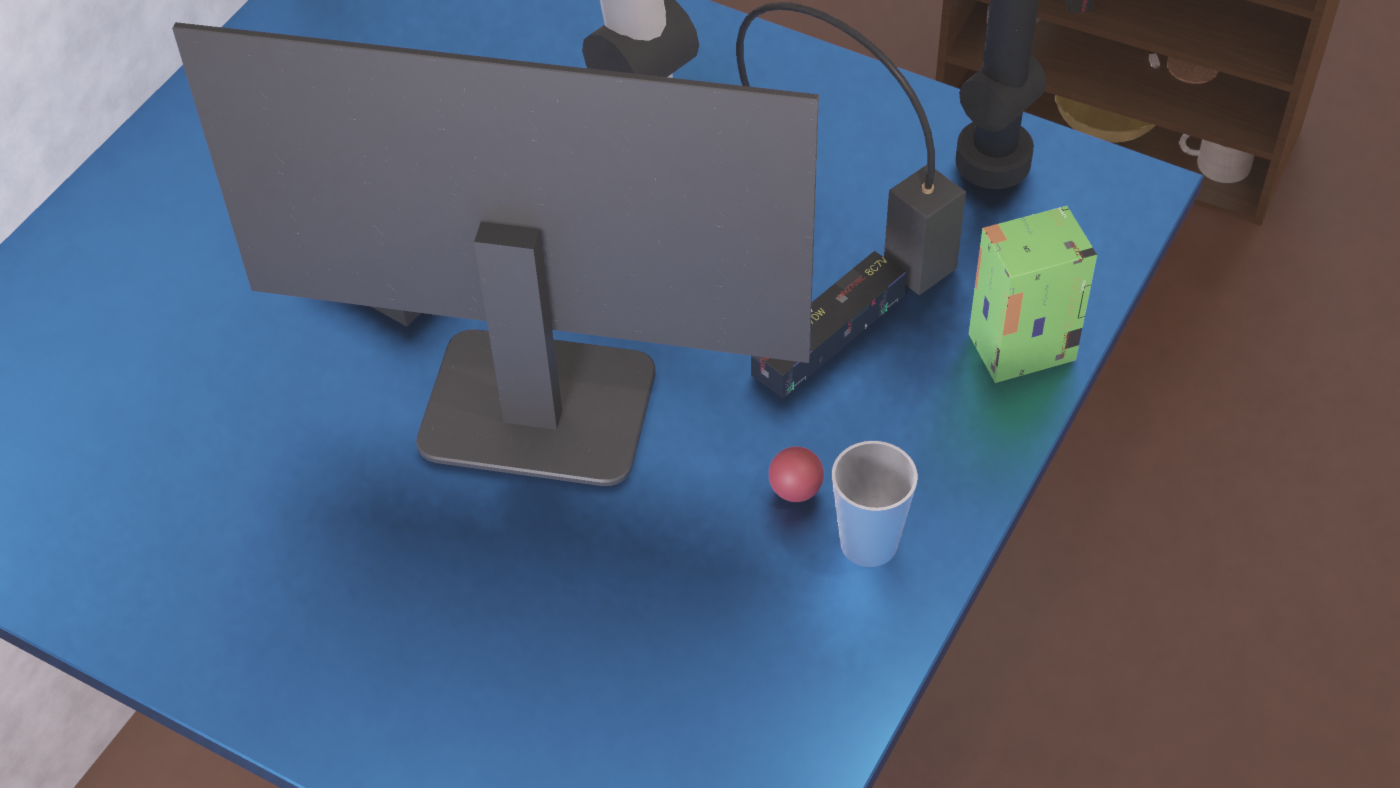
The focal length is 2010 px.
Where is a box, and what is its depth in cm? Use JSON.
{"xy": [1031, 293], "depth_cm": 195.3}
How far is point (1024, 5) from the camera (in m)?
2.029
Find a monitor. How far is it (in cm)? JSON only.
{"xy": [517, 223], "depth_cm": 182.0}
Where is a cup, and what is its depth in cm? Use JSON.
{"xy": [872, 487], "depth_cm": 191.4}
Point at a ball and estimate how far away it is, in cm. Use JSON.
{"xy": [796, 474], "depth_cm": 192.8}
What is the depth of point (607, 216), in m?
1.790
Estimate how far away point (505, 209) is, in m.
1.807
